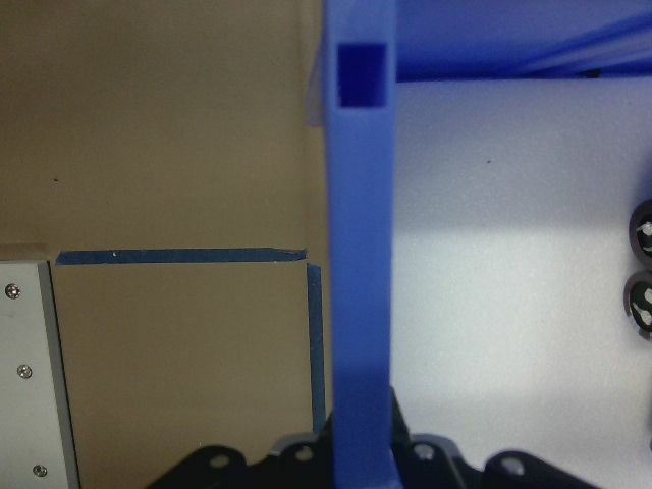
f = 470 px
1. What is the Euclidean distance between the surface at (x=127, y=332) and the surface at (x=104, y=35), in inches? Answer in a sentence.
The surface at (x=104, y=35) lies at a distance from the surface at (x=127, y=332) of about 8.1 inches.
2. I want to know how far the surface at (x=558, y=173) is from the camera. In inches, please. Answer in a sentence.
The photo places the surface at (x=558, y=173) at a depth of 12.1 inches.
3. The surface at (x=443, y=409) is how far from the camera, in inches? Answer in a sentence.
From where the picture was taken, the surface at (x=443, y=409) is about 13.5 inches away.
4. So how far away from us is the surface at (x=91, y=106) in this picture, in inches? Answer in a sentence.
Seen from the camera, the surface at (x=91, y=106) lies at a depth of 12.5 inches.
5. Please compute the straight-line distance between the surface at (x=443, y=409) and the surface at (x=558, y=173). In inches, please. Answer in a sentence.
Measured point to point, the surface at (x=443, y=409) and the surface at (x=558, y=173) are 7.2 inches apart.
